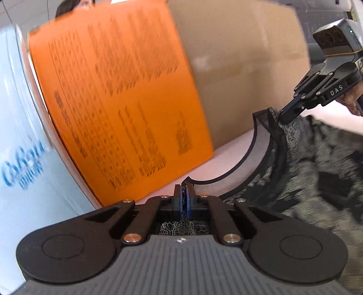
What's the z-distance of the point at (275,234) from the camera (cm)?
Answer:
Around 6 cm.
Depth to the pink tabletop at (229,157), please. Use cm.
Answer:
Looks like 28 cm.
The point at (201,134) or the point at (267,218), which one's closer?
Answer:
That's the point at (267,218).
Determine the additional camera distance of the point at (205,166) over the point at (126,150). Use cm.
Answer:
by 6 cm
which one is more distant the point at (132,44) or the point at (184,247)
Answer:
The point at (132,44).
Length of the straight line joining the pink tabletop at (229,157) and the point at (132,44) (cm)?
Answer:
Looks like 22 cm.
